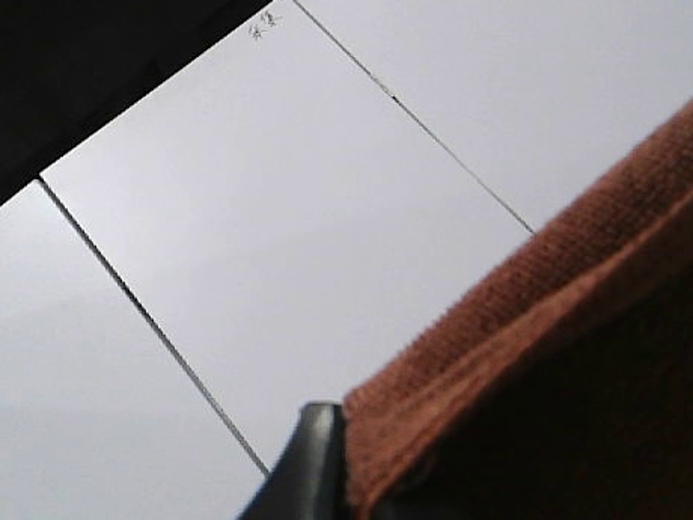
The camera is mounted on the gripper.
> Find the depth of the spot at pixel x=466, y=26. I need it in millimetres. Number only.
880
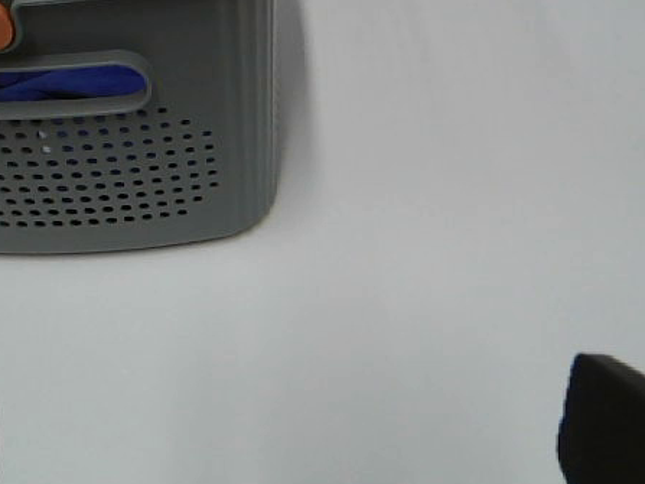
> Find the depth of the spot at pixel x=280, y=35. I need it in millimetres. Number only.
584
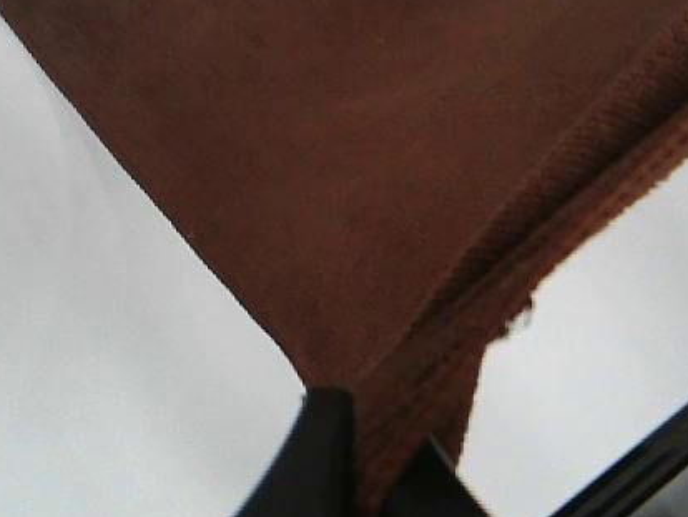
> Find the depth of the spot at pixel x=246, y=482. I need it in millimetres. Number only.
420
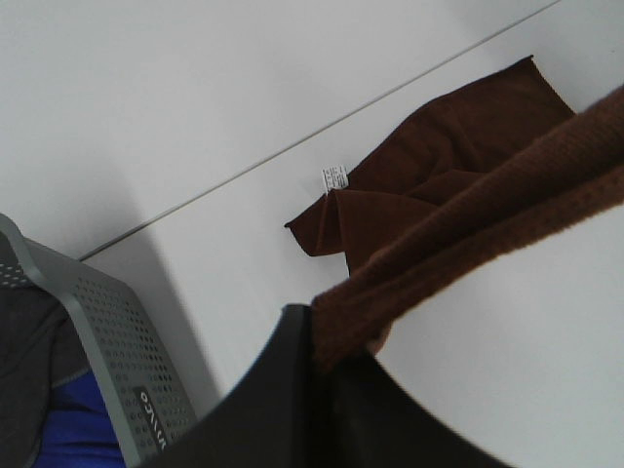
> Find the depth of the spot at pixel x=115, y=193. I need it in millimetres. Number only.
562
